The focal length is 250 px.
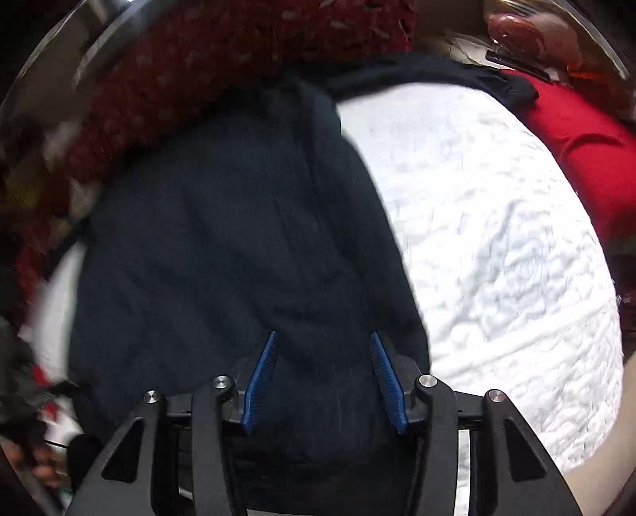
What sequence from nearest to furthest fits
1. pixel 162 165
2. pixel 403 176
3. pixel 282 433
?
1. pixel 282 433
2. pixel 403 176
3. pixel 162 165

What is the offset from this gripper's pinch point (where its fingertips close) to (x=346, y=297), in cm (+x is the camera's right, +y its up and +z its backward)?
(1.4, 1.8, -2.5)

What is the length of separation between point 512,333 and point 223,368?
199 mm

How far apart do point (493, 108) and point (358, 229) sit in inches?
10.46

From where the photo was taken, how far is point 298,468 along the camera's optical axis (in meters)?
0.12

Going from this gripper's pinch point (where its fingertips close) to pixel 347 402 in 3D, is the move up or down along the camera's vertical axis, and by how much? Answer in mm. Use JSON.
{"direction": "down", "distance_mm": 43}

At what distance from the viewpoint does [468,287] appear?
0.14 m

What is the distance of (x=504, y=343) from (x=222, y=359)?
19.3 centimetres

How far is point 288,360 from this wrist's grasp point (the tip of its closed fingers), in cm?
3.5

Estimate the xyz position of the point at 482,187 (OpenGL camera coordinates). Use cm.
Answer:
(13.6, 6.9, -16.6)

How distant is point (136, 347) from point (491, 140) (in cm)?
40.1

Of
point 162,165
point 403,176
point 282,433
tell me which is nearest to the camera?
point 282,433

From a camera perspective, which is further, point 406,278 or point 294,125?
point 294,125

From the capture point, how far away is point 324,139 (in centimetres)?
19.9

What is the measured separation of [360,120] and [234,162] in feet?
0.47

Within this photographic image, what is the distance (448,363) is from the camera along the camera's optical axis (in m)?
0.13

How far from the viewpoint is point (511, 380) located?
0.11m

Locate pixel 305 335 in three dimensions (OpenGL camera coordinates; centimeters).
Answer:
(-1.0, -4.2, -15.0)

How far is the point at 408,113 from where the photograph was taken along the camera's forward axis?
217 millimetres

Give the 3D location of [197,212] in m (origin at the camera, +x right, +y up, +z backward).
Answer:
(-0.120, 0.055, -0.212)

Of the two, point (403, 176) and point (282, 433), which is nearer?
point (282, 433)

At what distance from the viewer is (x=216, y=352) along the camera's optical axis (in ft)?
0.51

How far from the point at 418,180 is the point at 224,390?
0.20m

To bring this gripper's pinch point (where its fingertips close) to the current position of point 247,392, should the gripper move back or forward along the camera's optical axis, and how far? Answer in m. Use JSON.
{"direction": "back", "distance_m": 0.055}

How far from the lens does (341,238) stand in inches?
6.58

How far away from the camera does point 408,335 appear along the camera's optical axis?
138 mm

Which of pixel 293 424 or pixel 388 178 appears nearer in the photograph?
pixel 293 424
